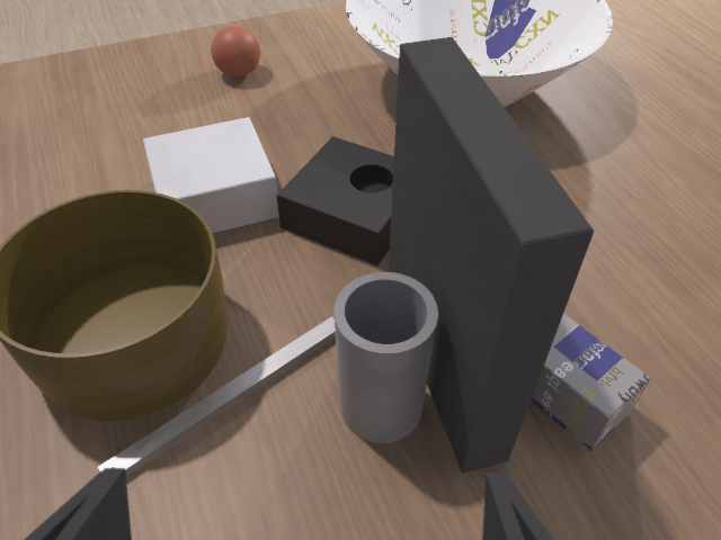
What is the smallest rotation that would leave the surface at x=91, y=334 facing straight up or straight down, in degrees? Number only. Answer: 0
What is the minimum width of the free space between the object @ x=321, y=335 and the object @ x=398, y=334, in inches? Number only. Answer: 1
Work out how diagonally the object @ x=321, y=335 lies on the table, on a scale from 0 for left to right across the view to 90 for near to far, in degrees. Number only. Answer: 40
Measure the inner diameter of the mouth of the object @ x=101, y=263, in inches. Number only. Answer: 4
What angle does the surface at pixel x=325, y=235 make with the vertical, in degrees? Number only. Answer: 0
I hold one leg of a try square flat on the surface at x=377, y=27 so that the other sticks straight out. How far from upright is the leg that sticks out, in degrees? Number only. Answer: 50
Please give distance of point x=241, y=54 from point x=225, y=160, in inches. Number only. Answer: 6
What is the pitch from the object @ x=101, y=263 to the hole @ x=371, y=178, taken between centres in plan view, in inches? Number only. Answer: 7
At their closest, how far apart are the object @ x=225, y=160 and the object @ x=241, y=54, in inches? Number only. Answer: 4
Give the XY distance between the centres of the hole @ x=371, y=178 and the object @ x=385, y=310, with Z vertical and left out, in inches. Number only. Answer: 6
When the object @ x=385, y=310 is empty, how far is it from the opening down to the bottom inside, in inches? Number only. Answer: 3
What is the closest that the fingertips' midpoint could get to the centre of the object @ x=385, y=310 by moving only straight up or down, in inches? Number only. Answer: 6
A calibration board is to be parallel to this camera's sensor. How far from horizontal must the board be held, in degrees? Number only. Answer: 42
